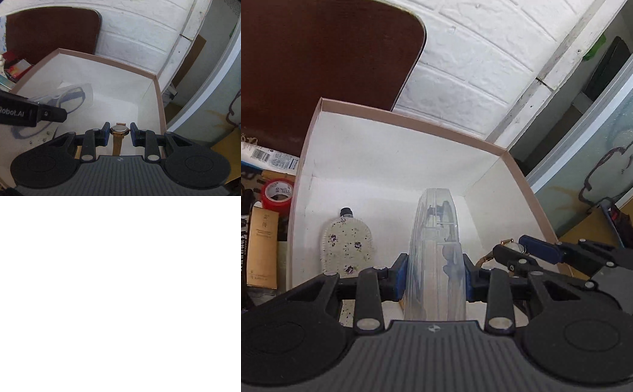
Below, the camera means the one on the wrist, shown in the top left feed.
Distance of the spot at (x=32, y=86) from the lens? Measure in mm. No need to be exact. 179
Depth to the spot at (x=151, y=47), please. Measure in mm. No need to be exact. 295
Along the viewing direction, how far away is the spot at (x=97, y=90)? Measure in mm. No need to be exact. 318
